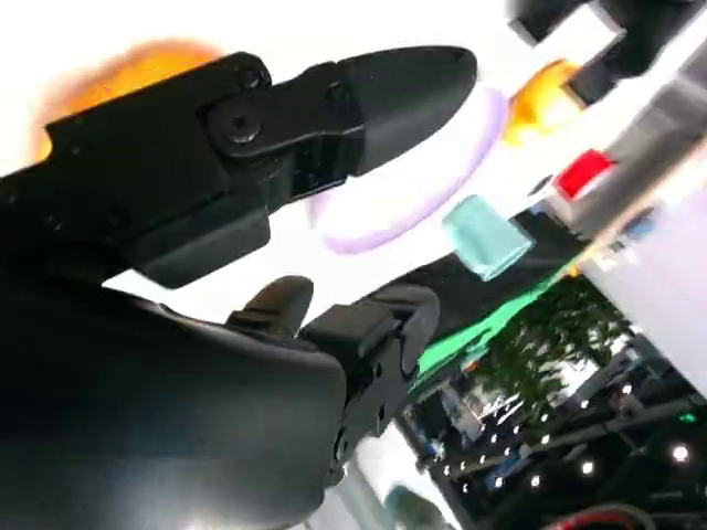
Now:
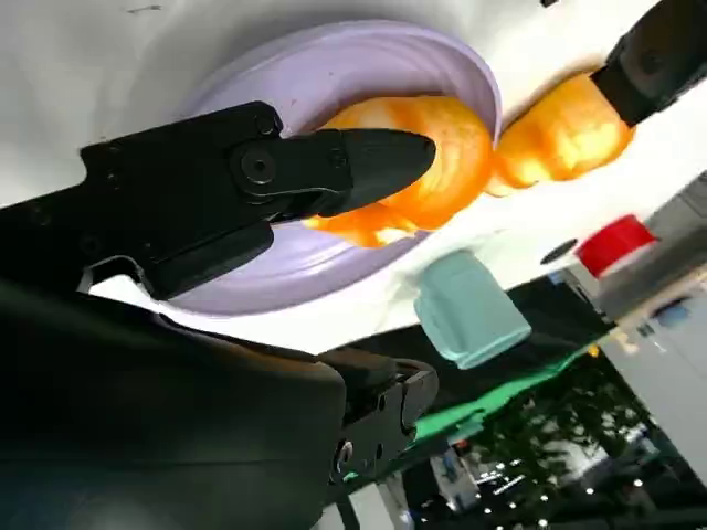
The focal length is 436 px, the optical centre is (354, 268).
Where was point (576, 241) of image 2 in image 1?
[552, 175]
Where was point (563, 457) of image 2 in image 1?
[557, 375]
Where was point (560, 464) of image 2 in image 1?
[555, 381]
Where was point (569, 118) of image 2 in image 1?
[547, 97]
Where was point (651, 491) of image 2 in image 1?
[638, 394]
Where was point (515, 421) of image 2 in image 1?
[510, 350]
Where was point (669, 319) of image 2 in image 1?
[636, 233]
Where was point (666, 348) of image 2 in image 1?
[636, 259]
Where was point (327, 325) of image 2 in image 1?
[382, 264]
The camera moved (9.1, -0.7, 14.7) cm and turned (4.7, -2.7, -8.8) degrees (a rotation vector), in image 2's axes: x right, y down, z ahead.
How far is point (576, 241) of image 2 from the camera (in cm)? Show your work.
Match in image 1: (552, 175)
Lens distortion: small
Corrected for the turn = (552, 175) rotated by (-4.7, 2.7, 8.8) degrees = (584, 243)
Disparity in x = 584 - 576 = 8 px, too small to triangulate
Depth: about 59.0 cm
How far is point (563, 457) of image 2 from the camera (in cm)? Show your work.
Match in image 1: (557, 375)
Lens distortion: small
Corrected for the turn = (557, 375) rotated by (-4.7, 2.7, 8.8) degrees = (566, 450)
Disparity in y = 450 - 457 = -7 px, too small to triangulate
Depth: about 370.4 cm
